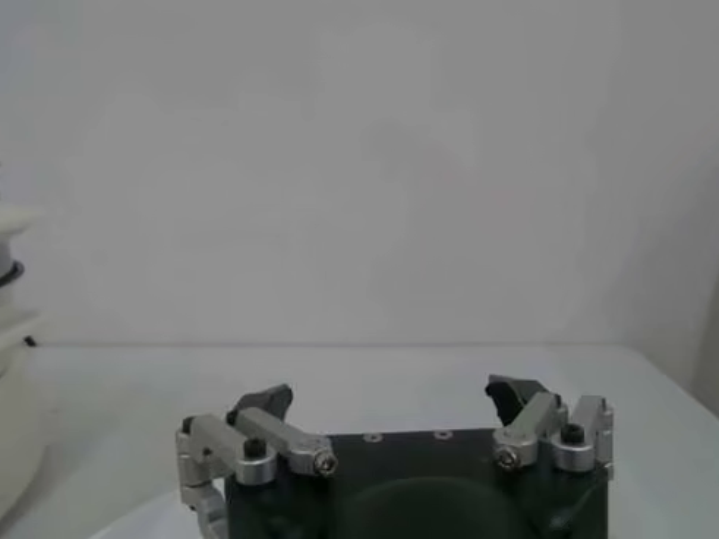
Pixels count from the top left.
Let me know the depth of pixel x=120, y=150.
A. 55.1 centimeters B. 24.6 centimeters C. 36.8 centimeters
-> A.
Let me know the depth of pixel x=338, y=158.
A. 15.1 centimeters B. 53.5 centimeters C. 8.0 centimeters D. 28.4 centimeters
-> B.
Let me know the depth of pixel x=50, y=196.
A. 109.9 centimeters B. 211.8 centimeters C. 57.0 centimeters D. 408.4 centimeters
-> C.
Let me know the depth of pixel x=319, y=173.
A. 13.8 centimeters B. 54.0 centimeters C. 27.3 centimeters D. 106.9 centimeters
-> B.
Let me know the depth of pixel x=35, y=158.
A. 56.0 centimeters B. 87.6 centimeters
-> A.
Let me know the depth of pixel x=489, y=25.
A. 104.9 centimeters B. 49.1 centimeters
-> B.
